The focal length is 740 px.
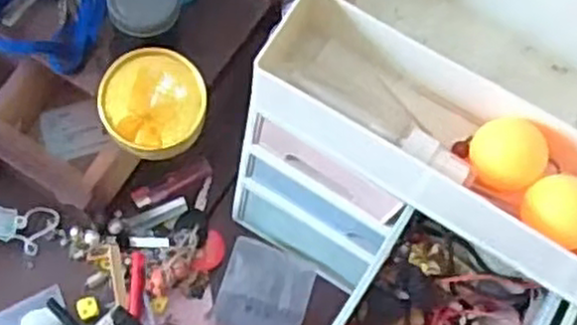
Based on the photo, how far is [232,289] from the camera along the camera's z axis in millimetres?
612

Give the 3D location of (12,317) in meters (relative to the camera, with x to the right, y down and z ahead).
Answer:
(-0.235, 0.132, 0.615)

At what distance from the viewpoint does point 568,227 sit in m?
0.388

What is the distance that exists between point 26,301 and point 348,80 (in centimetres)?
36.2

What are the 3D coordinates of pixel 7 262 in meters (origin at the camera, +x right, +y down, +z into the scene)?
(-0.245, 0.088, 0.628)

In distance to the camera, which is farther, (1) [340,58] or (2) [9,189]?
(2) [9,189]

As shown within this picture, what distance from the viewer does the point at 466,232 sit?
0.433m

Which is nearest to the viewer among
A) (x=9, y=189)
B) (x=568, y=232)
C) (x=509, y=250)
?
(x=568, y=232)

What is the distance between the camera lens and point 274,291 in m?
0.615

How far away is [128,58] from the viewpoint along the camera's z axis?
1.855 feet

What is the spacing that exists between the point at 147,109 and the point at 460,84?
247 mm

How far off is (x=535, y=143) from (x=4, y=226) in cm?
43.8

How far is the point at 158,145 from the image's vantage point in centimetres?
55.7

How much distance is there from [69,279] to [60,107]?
0.518 ft

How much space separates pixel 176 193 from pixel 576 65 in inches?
14.20

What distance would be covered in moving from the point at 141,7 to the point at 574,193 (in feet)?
1.106

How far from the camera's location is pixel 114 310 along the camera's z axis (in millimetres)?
601

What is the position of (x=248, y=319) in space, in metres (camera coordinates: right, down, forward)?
(-0.033, 0.129, 0.615)

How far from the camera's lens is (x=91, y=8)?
0.594 meters

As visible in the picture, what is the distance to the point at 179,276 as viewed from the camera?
0.614 m

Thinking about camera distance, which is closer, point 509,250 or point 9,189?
point 509,250

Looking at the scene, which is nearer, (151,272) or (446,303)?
(446,303)

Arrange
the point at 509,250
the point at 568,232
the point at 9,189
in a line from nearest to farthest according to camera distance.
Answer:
the point at 568,232 < the point at 509,250 < the point at 9,189
